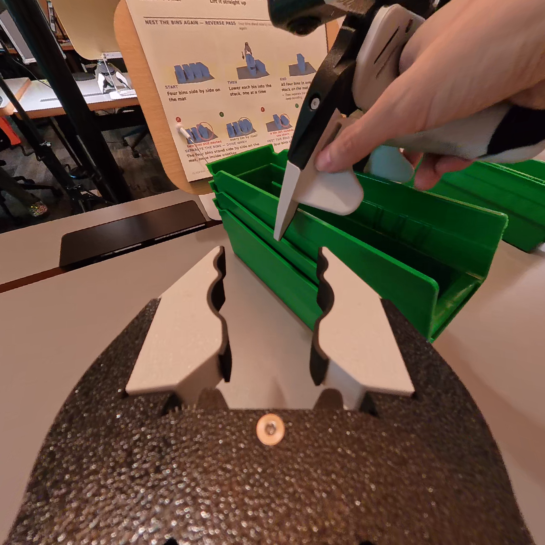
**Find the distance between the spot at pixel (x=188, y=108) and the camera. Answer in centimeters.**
32.5 centimeters

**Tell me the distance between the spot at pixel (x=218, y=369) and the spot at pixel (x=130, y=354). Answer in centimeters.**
2.7 centimeters

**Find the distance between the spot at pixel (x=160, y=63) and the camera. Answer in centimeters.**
29.8 centimeters

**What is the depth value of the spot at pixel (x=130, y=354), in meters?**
0.070 meters

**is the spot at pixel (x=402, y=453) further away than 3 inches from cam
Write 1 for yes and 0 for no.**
0

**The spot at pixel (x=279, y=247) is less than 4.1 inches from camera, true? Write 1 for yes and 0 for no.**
0

